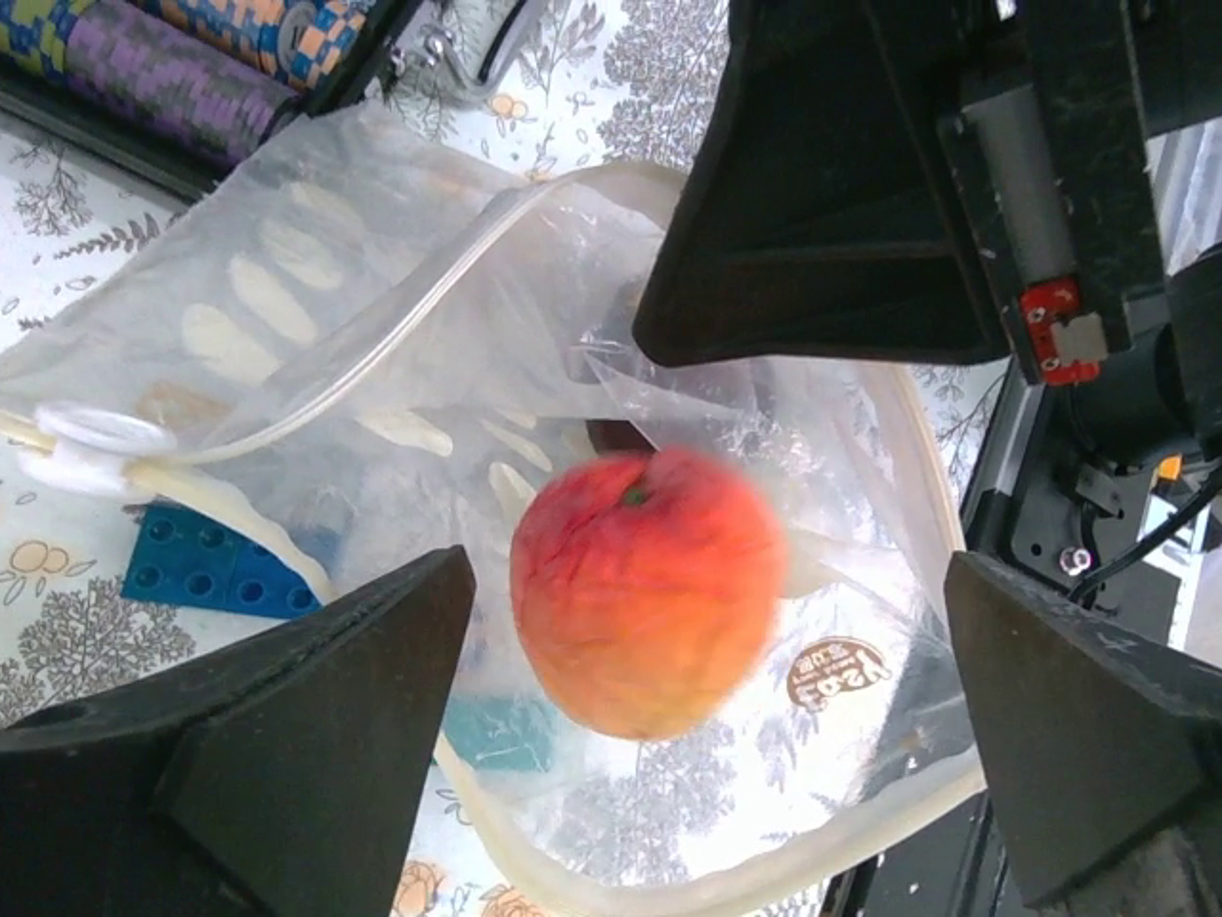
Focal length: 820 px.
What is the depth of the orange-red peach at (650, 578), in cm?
18.3
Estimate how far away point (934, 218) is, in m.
0.13
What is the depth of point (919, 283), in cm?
14.3
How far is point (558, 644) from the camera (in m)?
0.18
